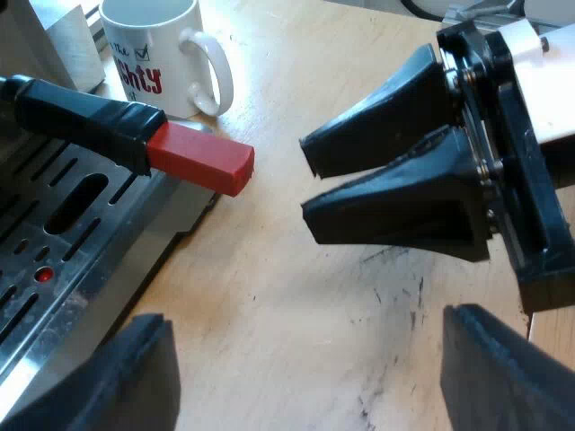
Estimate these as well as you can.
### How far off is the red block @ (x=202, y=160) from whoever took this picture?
Around 24.4 cm

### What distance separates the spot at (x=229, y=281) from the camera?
Around 38.4 cm

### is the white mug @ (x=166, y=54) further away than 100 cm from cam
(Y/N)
N

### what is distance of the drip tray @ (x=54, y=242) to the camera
Around 33.7 cm

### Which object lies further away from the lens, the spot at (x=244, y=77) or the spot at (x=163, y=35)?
The spot at (x=244, y=77)

